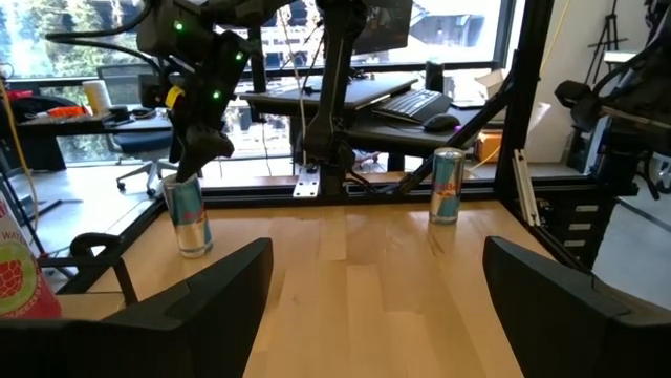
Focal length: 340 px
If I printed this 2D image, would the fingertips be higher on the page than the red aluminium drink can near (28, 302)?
yes
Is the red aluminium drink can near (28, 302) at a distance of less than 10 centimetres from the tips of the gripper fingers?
no
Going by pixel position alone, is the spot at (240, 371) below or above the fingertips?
below
